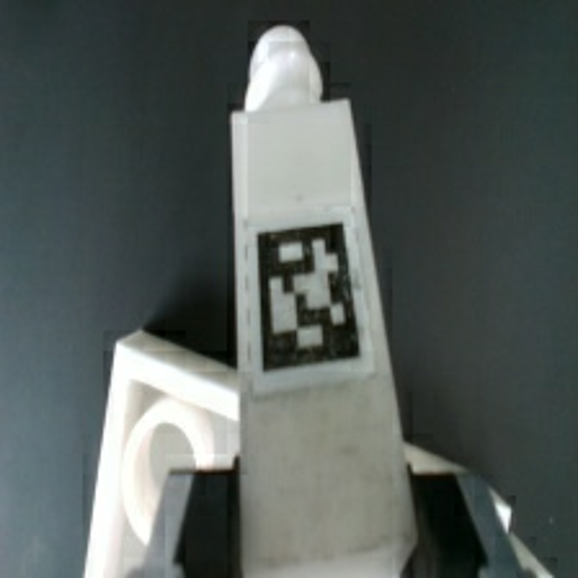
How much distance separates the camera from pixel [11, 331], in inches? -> 7.3
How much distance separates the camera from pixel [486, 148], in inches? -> 7.8
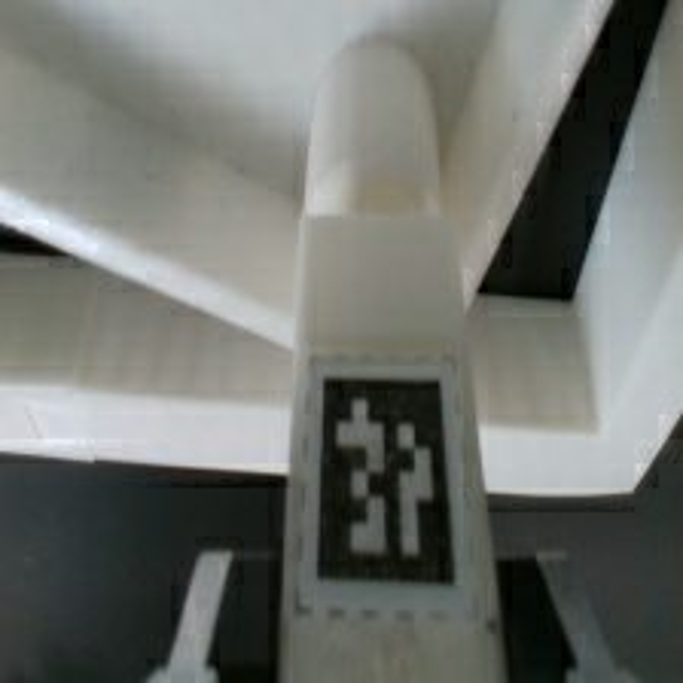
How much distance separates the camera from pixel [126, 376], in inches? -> 5.6
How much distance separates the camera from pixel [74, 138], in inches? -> 4.7
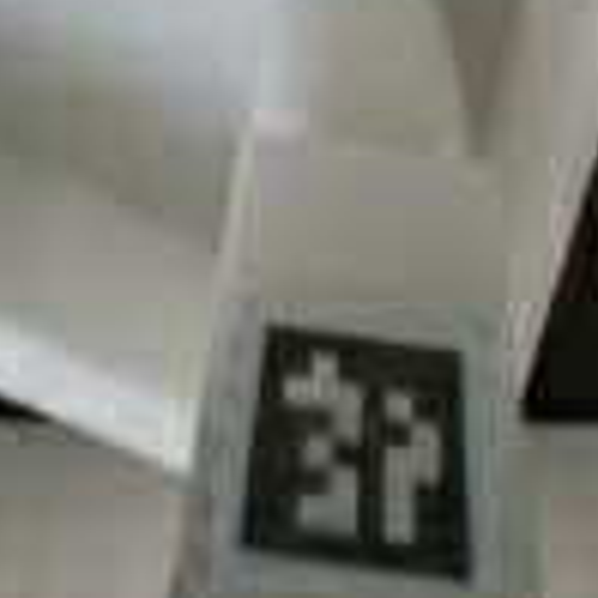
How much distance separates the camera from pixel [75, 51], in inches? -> 5.9
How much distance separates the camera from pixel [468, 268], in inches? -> 4.0
